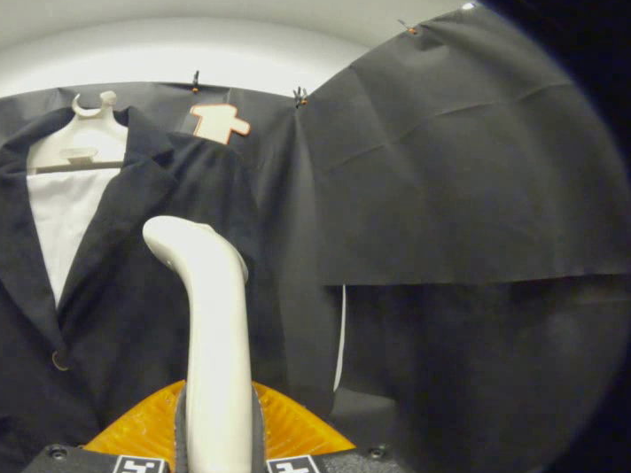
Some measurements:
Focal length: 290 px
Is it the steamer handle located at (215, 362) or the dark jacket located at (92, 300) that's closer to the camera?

The steamer handle is nearer.

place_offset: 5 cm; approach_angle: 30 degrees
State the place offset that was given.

5 cm

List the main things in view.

dark jacket, white hanger, white handheld device, black sheeting, orange gripper parts, pale cutout with orange edge

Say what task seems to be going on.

steaming a jacket

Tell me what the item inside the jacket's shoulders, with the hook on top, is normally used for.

hanging up clothes

